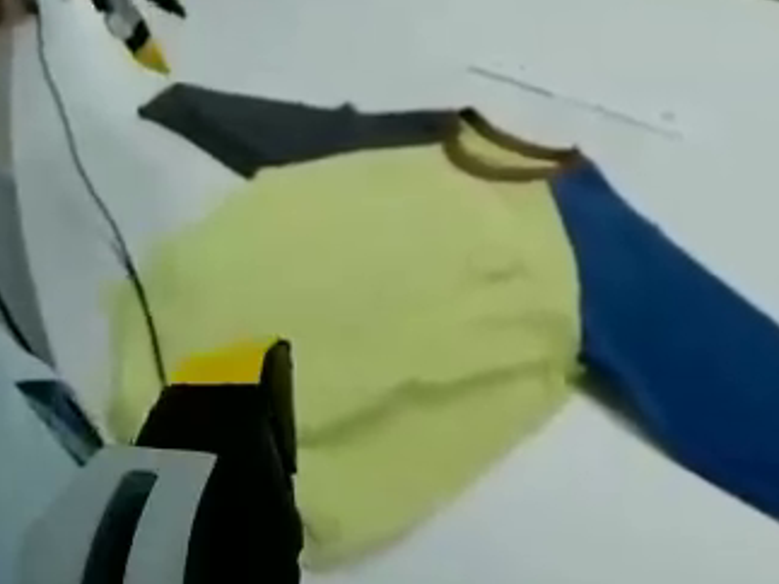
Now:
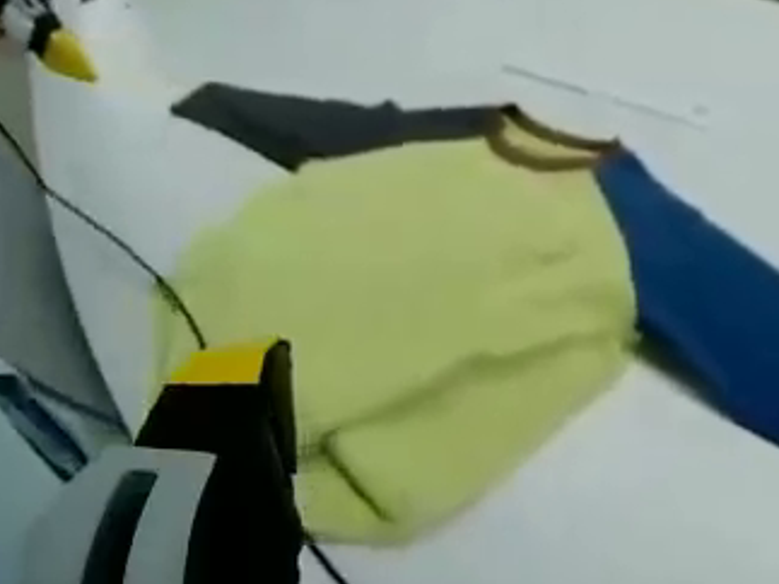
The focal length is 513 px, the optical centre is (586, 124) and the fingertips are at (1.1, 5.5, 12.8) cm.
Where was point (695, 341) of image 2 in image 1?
[640, 373]
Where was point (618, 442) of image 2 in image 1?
[553, 478]
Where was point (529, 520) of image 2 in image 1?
[462, 550]
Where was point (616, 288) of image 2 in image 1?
[562, 311]
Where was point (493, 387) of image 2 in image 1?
[428, 415]
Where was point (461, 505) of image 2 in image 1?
[394, 535]
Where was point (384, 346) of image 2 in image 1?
[324, 367]
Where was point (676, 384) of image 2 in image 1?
[618, 419]
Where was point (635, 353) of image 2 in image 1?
[577, 385]
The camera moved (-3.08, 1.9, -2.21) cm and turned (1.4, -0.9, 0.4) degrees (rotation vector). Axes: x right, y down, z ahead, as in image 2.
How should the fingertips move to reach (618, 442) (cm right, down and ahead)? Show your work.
In image 1: (553, 478)
Lens distortion: too large to triangulate
Depth by eye ~ 24.7 cm
Right of the camera ~ 1.8 cm
Down from the camera ~ 17.9 cm
From the fingertips = (right, down, depth) - fingertips = (1.8, 17.9, 24.7) - (1.1, 5.5, 12.8) = (0.7, 12.4, 11.9) cm
Between the fingers? no
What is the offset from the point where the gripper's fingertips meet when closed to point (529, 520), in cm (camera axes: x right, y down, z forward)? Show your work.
In image 1: (462, 550)
Lens distortion: too large to triangulate
Depth by eye ~ 20.2 cm
Right of the camera ~ -2.9 cm
Down from the camera ~ 20.1 cm
From the fingertips = (right, down, depth) - fingertips = (-2.9, 20.1, 20.2) - (1.1, 5.5, 12.8) = (-4.0, 14.6, 7.4) cm
Between the fingers? no
